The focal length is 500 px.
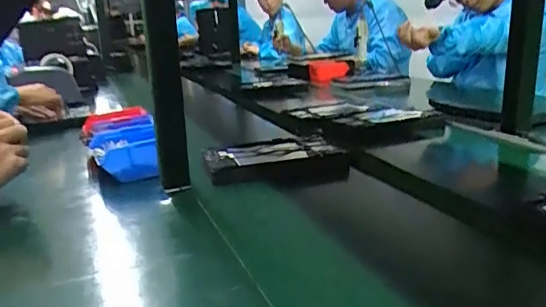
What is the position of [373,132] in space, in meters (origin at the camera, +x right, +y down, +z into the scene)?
(0.223, -0.047, 1.113)

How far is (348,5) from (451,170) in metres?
1.011

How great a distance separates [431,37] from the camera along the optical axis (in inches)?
49.23

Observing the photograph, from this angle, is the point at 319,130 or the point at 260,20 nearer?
the point at 319,130

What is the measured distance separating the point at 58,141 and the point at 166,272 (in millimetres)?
839

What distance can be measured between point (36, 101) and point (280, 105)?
31.43 inches

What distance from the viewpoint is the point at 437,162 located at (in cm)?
144.0

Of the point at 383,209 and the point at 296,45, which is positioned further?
the point at 296,45

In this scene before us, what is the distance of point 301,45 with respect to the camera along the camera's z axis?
2450mm

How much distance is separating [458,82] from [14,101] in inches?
51.74

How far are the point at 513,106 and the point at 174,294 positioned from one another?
0.753 meters

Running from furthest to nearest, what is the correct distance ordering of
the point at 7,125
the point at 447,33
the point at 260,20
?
the point at 260,20
the point at 447,33
the point at 7,125

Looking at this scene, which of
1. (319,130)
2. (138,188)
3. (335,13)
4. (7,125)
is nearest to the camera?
(7,125)

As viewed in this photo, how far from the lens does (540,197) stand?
630mm

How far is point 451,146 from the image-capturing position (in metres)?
1.396

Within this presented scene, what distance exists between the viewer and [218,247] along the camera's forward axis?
23.63 inches

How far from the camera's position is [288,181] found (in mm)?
868

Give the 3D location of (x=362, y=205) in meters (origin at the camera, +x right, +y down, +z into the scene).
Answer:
(0.141, 0.082, 0.793)

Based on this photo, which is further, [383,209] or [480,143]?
[480,143]

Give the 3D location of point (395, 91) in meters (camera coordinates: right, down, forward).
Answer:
(0.395, -0.200, 1.618)

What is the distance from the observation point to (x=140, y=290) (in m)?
0.508

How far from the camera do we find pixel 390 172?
858mm

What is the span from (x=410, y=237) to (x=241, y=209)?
0.812 ft
